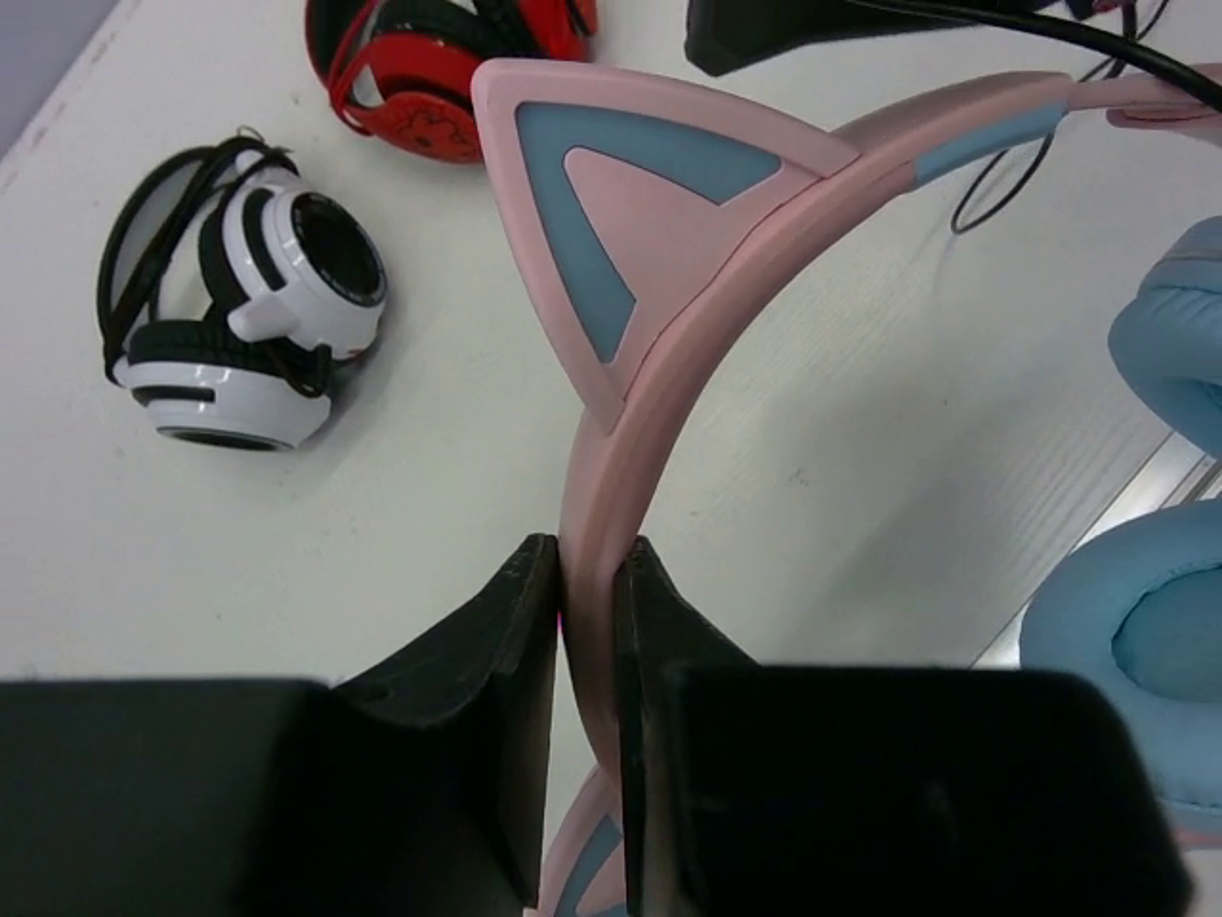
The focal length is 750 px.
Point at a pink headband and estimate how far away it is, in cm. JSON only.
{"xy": [701, 262], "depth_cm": 10.5}
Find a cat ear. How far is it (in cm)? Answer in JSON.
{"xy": [634, 180], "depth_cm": 10.0}
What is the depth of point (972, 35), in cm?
37.5
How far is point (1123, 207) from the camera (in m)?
0.348
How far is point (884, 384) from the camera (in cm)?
36.4
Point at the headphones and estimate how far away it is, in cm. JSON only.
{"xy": [239, 377], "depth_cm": 35.5}
